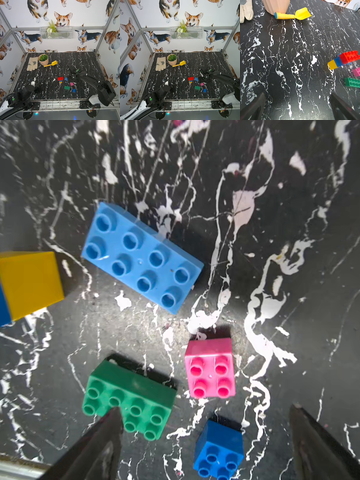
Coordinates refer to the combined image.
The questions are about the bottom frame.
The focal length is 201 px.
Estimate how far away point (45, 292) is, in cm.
13.1
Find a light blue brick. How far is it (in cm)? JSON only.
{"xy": [143, 257], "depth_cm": 11.4}
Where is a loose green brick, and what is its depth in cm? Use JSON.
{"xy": [130, 394], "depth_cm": 14.6}
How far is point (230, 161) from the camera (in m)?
0.113
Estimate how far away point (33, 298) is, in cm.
12.2
